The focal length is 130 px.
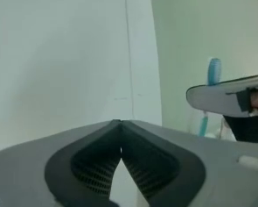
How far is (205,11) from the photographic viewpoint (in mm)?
611

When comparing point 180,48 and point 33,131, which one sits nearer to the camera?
point 33,131

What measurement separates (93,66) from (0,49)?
0.315 metres

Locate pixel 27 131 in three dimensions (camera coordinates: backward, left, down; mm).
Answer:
(-358, 302, 107)

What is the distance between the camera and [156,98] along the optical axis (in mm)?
430

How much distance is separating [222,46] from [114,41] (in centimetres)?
71.8

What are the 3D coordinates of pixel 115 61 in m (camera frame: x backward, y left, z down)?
(-0.376, 0.039, -0.121)

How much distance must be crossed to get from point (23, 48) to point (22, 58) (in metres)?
0.030

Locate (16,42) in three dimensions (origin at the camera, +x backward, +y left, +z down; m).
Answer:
(-0.293, 0.344, -0.159)

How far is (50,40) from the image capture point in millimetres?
317

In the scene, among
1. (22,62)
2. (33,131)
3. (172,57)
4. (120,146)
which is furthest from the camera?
(172,57)

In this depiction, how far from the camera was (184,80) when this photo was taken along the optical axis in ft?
2.070

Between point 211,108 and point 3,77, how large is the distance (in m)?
0.505

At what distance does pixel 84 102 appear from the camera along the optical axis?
0.378m

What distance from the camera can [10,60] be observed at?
301 millimetres

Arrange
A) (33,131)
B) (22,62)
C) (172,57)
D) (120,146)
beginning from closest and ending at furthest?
(120,146) → (22,62) → (33,131) → (172,57)

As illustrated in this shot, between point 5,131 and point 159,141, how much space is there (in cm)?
48.4

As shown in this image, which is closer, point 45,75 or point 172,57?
point 45,75

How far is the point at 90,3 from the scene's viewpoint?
0.318 meters

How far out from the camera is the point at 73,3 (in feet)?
1.005

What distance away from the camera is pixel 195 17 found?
597 millimetres

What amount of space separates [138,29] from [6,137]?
0.557m

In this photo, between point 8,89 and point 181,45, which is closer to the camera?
point 8,89
